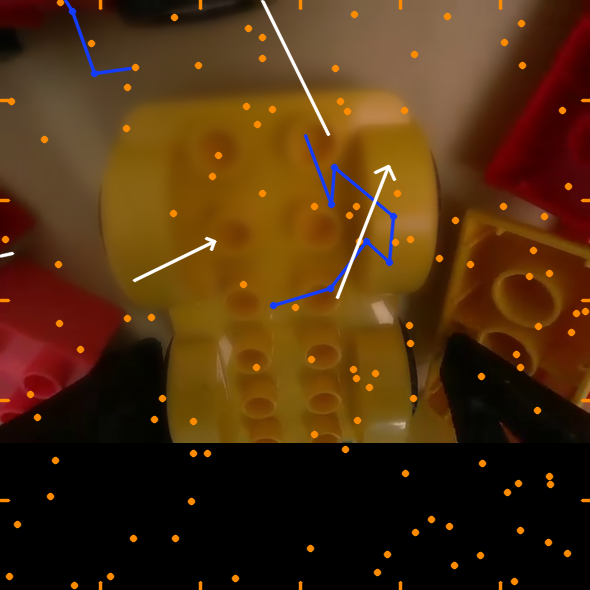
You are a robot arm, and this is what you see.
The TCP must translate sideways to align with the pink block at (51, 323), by 6.4 cm left.
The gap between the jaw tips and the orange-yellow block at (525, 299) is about 5.5 cm.
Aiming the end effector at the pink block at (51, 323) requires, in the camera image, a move up.
